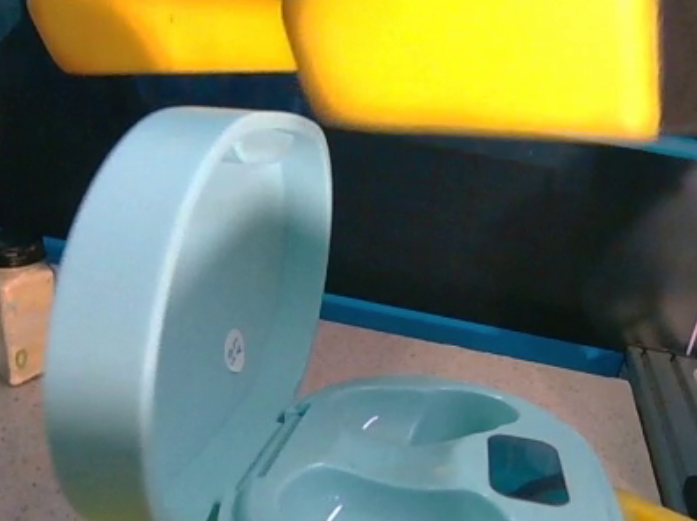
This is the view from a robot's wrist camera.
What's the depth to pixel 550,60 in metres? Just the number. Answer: 0.067
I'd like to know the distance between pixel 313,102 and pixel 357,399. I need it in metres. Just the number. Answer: 0.036
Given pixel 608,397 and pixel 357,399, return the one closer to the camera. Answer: pixel 357,399
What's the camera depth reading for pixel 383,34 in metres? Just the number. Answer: 0.068
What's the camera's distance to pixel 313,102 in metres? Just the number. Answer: 0.074
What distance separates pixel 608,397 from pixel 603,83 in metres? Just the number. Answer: 0.565
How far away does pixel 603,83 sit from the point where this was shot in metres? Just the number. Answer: 0.068
